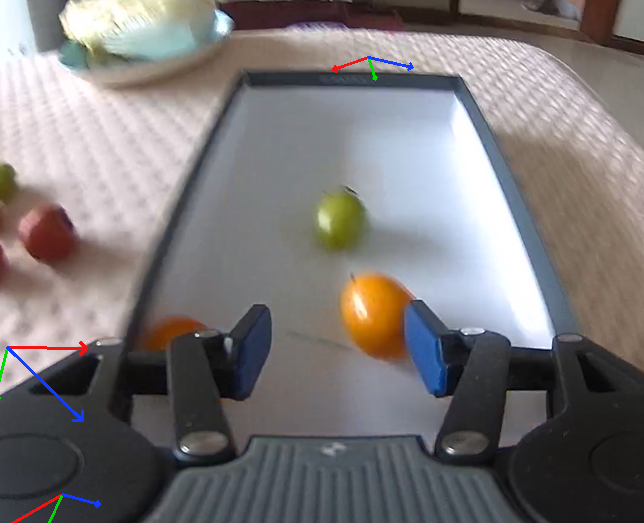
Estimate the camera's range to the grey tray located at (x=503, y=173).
Estimated at 0.226 meters.
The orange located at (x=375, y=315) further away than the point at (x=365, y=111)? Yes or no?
no
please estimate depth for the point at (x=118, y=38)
Estimated at 0.396 meters.
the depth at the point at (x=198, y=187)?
The camera is 0.257 meters from the point at (x=198, y=187).
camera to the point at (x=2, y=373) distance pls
That's 0.181 meters.
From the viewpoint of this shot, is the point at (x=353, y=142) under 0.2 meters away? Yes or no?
no
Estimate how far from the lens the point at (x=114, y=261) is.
That's 0.237 meters.
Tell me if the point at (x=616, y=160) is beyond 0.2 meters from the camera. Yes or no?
yes
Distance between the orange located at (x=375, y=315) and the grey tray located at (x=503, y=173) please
Roughly 0.117 meters in a straight line.
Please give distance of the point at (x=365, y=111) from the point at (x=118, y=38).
Straight line: 0.287 meters.
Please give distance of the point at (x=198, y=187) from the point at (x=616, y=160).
Somewhere around 0.325 meters.
